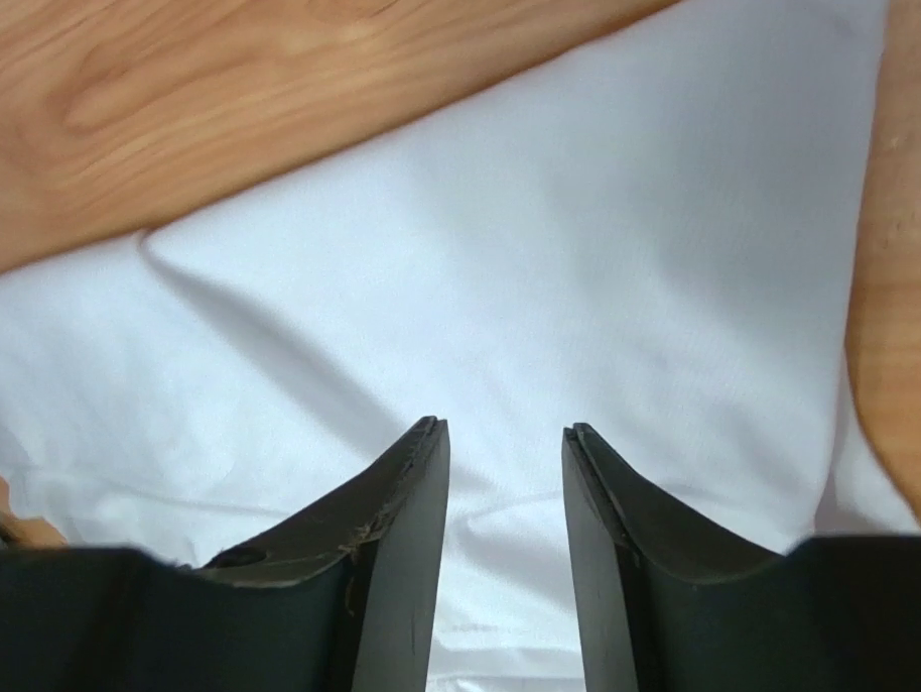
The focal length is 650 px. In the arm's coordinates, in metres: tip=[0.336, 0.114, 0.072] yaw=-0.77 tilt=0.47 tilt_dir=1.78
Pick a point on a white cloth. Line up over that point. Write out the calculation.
White cloth: pixel (558, 261)
Going straight down, the gripper lands at: (578, 310)
Gap right in the image ≈ -0.006 m
Gap up in the image ≈ 0.015 m
Image right, in the arm's axes = (cos(yaw), sin(yaw)) = (cos(-0.77), sin(-0.77)) = (0.718, -0.696)
Image up, in the arm's axes = (-sin(yaw), cos(yaw)) = (0.696, 0.718)
Move = gap right * image right + gap up * image up = -0.006 * (0.718, -0.696) + 0.015 * (0.696, 0.718) = (0.006, 0.015) m
Target = tip + move = (0.336, 0.114) + (0.006, 0.015) = (0.342, 0.129) m
Distance to move = sqrt(0.006^2 + 0.015^2) = 0.016 m
Lined up to begin with (within 0.02 m)? 0.016 < 0.02, so yes
